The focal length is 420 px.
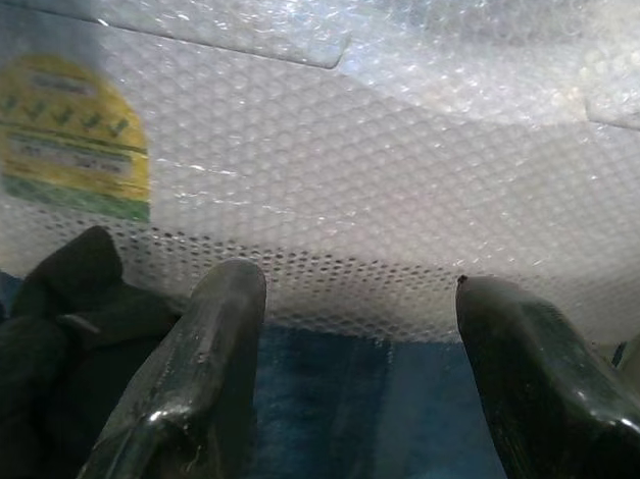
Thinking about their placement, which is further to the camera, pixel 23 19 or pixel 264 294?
pixel 23 19

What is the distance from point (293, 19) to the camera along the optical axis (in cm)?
18.5

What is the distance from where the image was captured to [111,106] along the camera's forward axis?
19.7 cm

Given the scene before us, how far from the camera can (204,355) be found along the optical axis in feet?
0.204

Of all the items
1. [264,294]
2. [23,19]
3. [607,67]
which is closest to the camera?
[264,294]

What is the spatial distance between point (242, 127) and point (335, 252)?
8.8 cm

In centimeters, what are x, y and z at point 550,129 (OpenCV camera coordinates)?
(12.5, -6.0, 22.1)

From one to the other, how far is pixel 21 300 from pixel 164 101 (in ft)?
0.362

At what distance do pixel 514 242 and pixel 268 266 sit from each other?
0.151m

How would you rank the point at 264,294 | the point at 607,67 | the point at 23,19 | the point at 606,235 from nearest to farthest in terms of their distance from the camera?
the point at 264,294
the point at 23,19
the point at 607,67
the point at 606,235

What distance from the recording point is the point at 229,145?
209mm

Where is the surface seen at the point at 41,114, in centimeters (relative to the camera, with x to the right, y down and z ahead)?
(-13.2, -5.9, 19.8)

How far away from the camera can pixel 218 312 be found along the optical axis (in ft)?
0.229

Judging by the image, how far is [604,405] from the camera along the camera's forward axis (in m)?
0.055

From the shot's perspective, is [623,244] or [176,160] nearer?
[176,160]

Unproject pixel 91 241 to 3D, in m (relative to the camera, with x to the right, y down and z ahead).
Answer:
(-0.117, 0.001, 0.214)

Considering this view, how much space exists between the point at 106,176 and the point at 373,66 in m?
0.146

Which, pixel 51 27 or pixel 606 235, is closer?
pixel 51 27

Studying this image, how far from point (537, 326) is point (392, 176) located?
16.2 centimetres

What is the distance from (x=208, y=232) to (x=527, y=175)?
182 mm

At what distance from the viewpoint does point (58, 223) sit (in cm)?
22.9

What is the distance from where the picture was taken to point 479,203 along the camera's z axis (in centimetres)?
23.5

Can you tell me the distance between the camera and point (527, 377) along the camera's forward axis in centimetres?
6.6
